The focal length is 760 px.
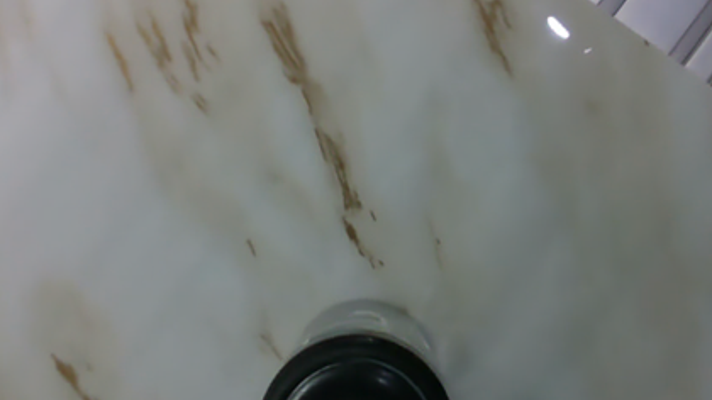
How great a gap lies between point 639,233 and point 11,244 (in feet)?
0.952

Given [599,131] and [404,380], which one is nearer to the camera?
[404,380]

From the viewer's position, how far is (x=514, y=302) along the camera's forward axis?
1.157 ft

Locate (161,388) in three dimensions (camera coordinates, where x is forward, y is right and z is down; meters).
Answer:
(0.355, -0.090, 0.087)

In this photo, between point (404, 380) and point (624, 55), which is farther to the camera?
point (624, 55)

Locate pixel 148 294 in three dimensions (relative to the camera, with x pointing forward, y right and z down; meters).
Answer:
(0.356, -0.096, 0.044)

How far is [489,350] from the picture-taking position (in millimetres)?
353

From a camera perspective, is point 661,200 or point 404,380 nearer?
point 404,380

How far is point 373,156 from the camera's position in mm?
356

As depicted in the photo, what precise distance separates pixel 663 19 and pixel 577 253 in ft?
0.381

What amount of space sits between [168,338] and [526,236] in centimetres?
17.2

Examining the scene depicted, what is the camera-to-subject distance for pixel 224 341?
0.355m

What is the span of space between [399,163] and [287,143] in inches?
2.08

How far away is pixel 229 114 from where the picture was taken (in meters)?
0.357

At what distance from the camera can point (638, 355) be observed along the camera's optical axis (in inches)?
13.81

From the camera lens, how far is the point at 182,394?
1.164ft

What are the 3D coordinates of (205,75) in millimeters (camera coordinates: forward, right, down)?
(357, -70, -58)

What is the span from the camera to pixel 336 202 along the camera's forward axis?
0.356 m

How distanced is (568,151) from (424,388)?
0.170 metres

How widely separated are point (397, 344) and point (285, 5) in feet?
0.621

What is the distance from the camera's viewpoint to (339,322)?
0.300 meters
